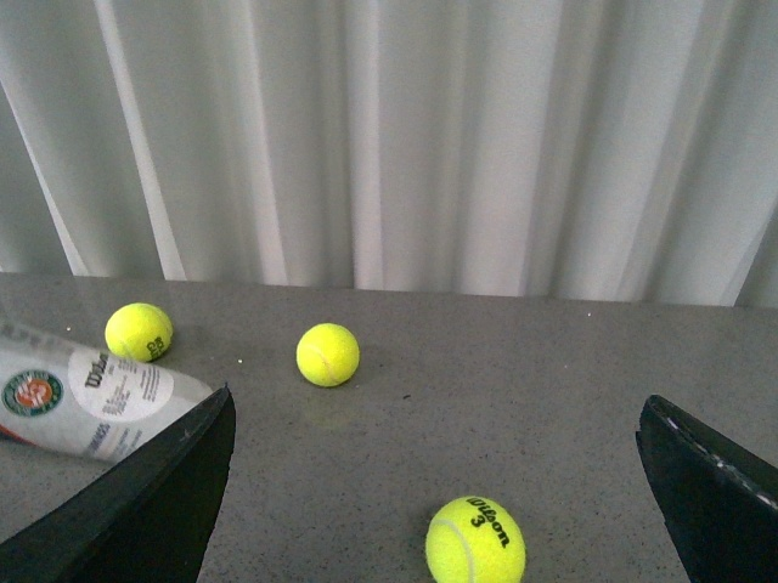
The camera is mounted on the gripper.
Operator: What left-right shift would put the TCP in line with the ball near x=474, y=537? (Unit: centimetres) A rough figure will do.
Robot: right: 5
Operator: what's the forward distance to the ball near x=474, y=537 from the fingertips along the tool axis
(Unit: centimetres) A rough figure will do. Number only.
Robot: 12
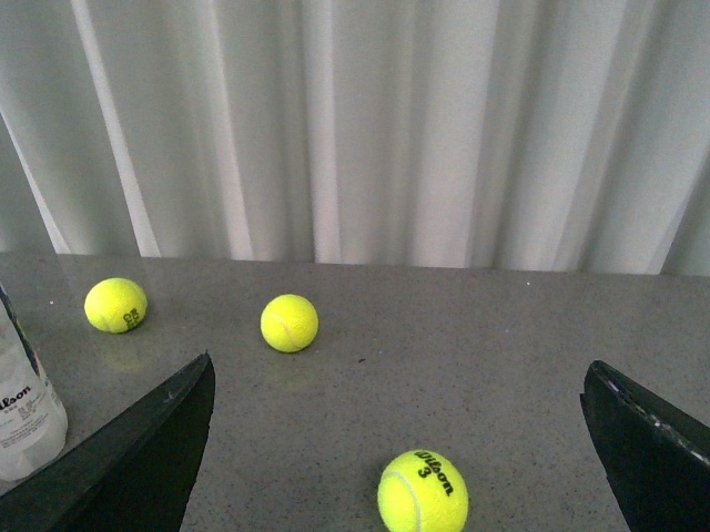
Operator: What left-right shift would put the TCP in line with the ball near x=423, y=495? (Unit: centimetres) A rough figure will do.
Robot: right: 4
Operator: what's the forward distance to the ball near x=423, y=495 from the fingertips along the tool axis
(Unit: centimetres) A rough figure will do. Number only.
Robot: 11
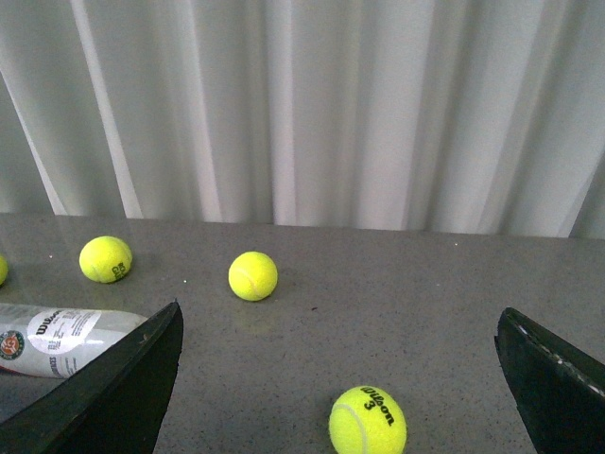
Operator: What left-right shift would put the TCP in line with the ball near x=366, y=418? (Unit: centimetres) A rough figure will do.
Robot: right: 4
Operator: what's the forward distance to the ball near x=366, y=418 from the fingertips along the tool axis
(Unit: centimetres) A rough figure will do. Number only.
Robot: 11
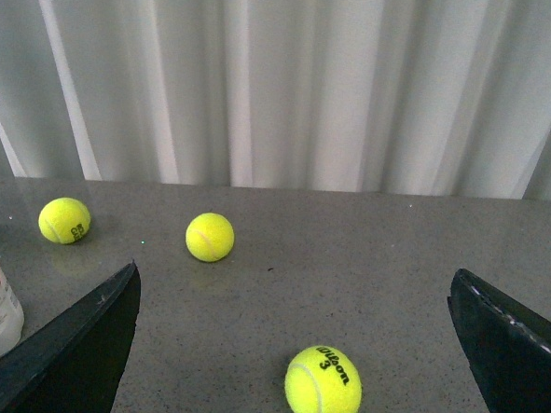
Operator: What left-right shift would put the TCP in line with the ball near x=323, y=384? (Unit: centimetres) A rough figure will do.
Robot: right: 5
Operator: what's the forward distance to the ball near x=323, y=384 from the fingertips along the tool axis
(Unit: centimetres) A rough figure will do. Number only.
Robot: 11
